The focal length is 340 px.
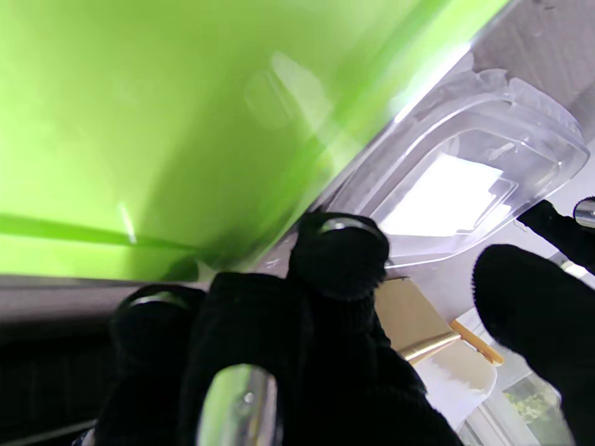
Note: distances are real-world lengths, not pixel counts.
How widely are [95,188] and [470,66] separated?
113 millimetres

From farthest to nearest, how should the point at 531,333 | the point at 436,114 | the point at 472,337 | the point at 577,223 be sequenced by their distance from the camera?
the point at 472,337 → the point at 577,223 → the point at 436,114 → the point at 531,333

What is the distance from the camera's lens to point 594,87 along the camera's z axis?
173 millimetres

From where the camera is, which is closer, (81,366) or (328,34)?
(328,34)

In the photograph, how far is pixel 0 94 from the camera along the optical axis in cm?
6.1

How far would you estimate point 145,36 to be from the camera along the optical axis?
65mm

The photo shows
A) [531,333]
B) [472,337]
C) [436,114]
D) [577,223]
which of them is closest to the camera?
[531,333]

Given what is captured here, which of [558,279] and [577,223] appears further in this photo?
[577,223]

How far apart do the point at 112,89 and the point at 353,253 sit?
61 millimetres

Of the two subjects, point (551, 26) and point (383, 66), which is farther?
point (551, 26)

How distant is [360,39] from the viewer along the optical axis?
7.6cm

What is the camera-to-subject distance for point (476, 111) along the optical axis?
11.2 centimetres

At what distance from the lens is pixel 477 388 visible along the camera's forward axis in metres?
0.73

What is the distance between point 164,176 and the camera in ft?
0.29

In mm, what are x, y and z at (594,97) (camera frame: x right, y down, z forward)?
(157, -67, 181)

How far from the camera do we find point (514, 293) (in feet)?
0.23

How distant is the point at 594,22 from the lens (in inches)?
5.09

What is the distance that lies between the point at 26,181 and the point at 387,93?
8.7 centimetres

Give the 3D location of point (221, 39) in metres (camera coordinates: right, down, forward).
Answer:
(-0.017, -0.040, 0.073)

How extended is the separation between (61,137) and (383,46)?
0.07 m

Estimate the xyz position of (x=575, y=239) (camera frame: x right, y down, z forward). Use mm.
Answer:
(168, 10, 209)

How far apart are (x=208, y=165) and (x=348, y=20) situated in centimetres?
4.9

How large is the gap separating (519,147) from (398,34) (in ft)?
0.33
